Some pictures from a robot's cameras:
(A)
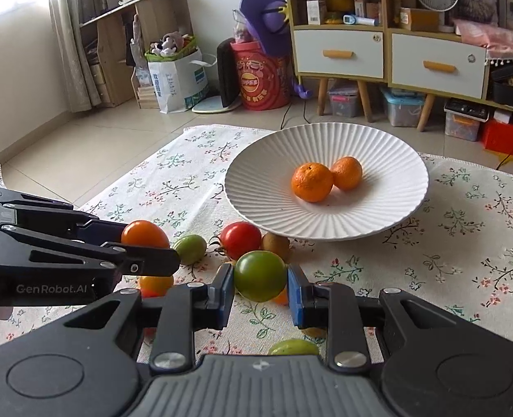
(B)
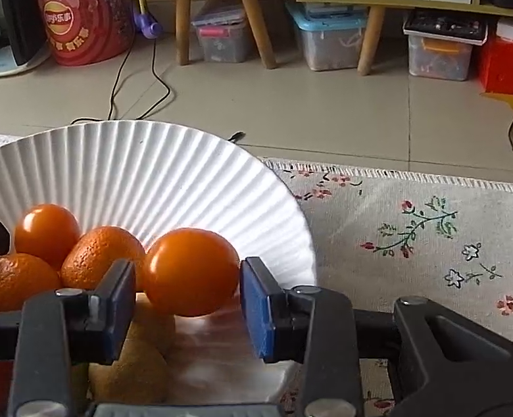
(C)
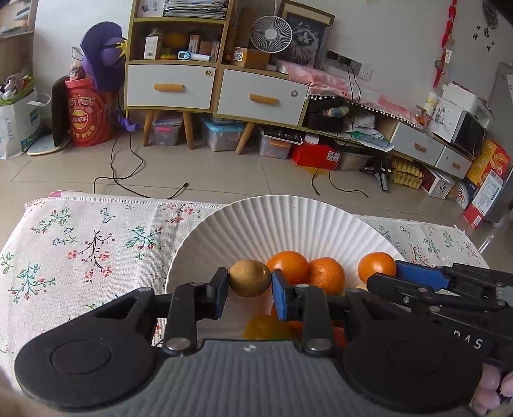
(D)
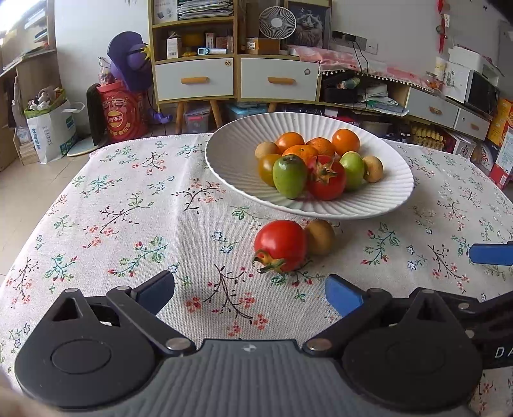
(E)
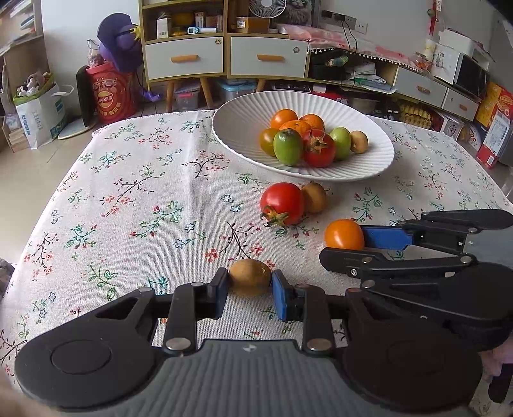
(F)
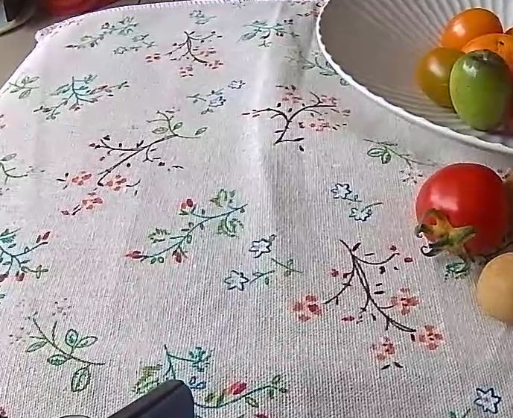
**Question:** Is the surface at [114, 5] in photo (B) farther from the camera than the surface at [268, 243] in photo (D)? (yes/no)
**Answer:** Yes

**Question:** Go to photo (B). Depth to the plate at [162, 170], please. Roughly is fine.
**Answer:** 23 centimetres

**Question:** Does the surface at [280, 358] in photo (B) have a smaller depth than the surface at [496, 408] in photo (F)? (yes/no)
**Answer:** Yes

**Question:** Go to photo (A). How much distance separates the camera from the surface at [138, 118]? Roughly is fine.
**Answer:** 168 centimetres

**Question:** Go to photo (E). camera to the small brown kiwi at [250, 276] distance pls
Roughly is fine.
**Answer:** 14 centimetres

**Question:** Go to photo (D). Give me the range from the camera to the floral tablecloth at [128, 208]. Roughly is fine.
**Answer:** 22 centimetres

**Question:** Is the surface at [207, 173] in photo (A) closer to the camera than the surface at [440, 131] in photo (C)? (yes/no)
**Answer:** Yes

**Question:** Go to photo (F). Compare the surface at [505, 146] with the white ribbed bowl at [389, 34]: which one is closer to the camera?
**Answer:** The surface at [505, 146]

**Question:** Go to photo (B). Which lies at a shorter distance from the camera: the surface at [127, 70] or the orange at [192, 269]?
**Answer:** The orange at [192, 269]

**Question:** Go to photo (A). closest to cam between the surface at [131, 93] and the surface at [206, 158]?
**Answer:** The surface at [206, 158]

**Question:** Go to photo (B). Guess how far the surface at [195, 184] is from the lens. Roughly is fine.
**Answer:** 22 centimetres

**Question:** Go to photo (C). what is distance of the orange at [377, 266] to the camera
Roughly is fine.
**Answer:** 17 centimetres

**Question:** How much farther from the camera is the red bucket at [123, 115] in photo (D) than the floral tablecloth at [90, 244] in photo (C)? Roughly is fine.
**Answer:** 84 centimetres

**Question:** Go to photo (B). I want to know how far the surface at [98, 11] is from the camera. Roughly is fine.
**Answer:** 116 centimetres

